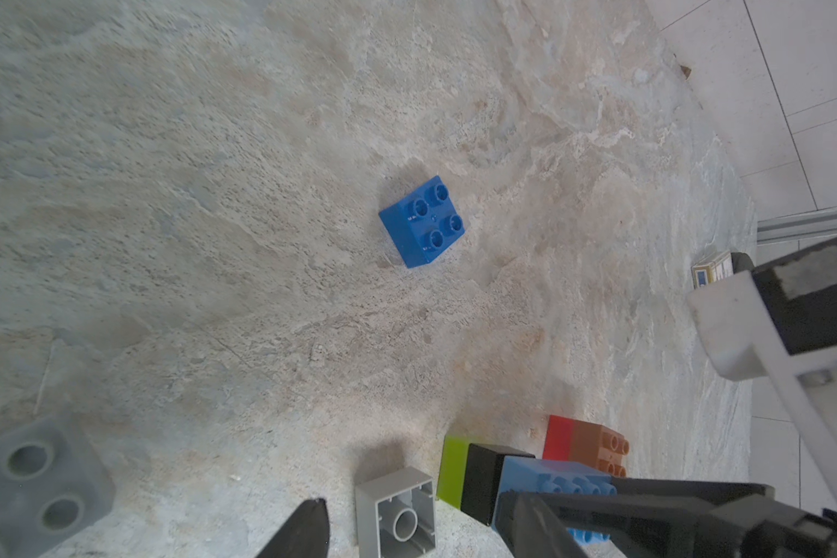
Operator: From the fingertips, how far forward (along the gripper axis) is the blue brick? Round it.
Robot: 11 cm
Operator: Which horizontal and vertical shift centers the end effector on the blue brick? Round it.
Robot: left by 0 cm, up by 4 cm
